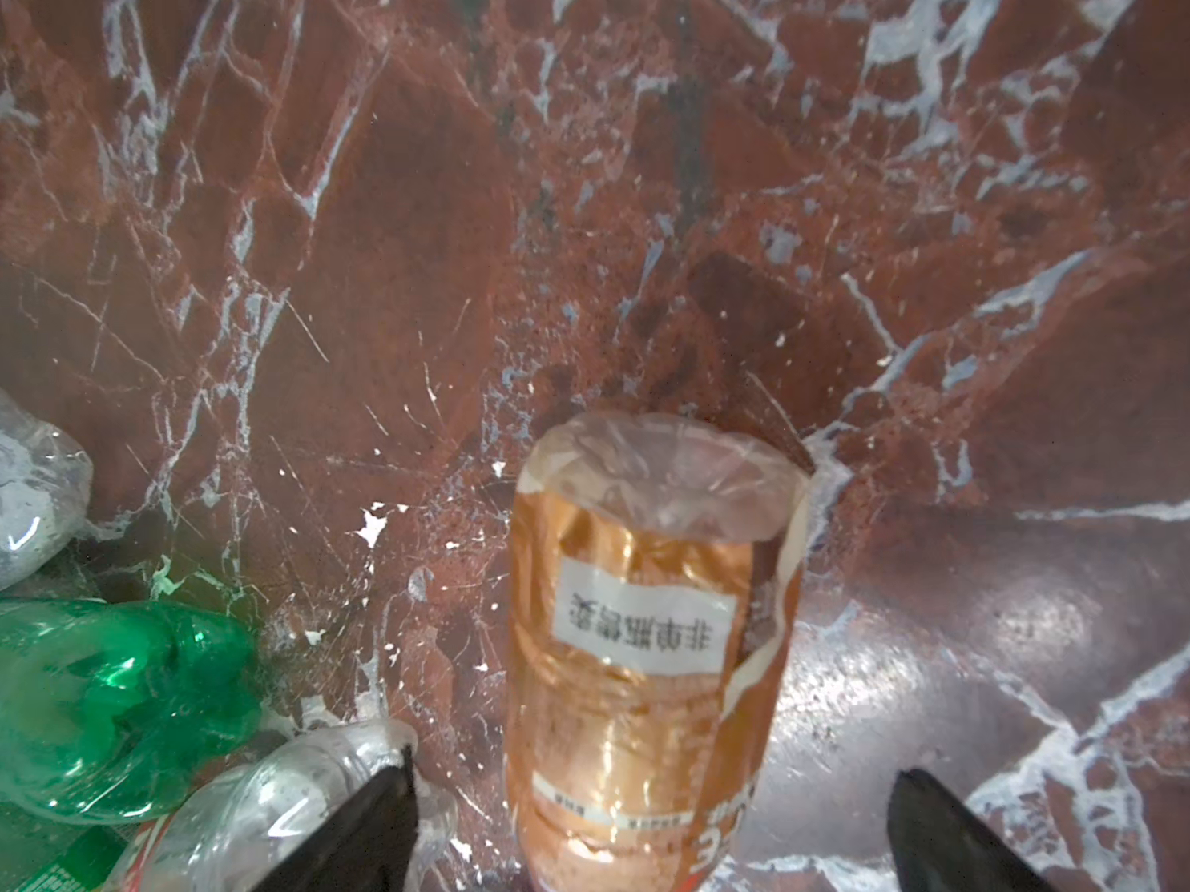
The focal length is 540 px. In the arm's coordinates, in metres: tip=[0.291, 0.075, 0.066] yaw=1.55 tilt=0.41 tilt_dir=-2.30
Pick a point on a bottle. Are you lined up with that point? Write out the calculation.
Bottle: at (69, 709)
Going straight down, the gripper lands at: (639, 793)
Gap right in the image ≈ -0.168 m
Gap up in the image ≈ -0.019 m (measured in the arm's xy plane; from this camera angle, the point appears above the landing spot)
Image right, in the arm's axes = (cos(yaw), sin(yaw)) = (cos(1.55), sin(1.55)) = (0.021, 1.000)
Image up, in the arm's axes = (-sin(yaw), cos(yaw)) = (-1.000, 0.021)
Move = gap right × image right + gap up × image up = -0.168 × (0.021, 1.000) + (-0.019) × (-1.000, 0.021) = (0.015, -0.168) m
New position = tip + move = (0.291, 0.075) + (0.015, -0.168) = (0.306, -0.093) m
Distance to move = √(0.015² + (-0.168)²) = 0.169 m
Lined up (within 0.02 m)? 0.169 ≥ 0.02, so no
